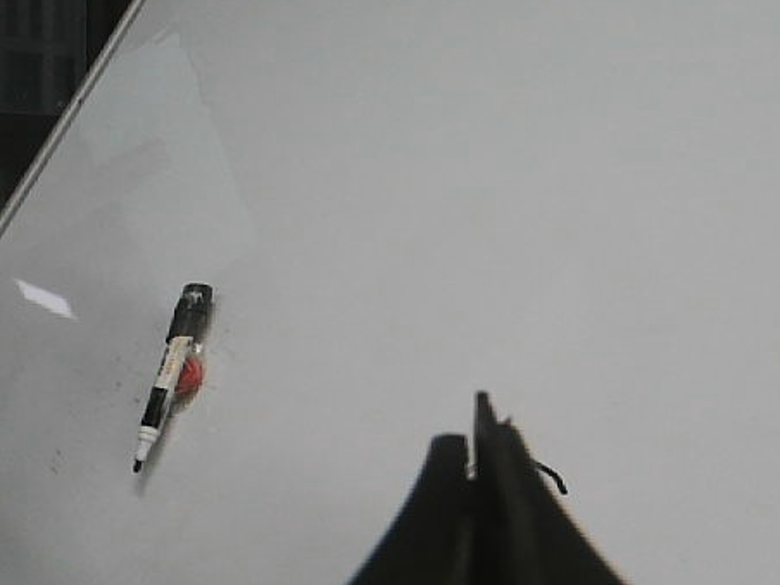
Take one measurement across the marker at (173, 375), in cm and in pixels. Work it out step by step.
True size ≈ 11.9 cm
Opposite edges: (154, 442), (200, 283)
Size in pixels = sqrt((200 - 154)^2 + (442 - 283)^2) = 166 px
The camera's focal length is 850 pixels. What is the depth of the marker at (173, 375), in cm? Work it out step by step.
Distance = focal length * true size / size in pixels = 850 * 11.9 / 166 = 60.9 cm
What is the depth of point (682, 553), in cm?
41.3
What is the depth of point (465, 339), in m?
0.531
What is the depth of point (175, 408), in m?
0.628
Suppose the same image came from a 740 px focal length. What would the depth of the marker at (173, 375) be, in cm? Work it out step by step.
Distance = focal length * true size / size in pixels = 740 * 11.9 / 166 = 53.0 cm
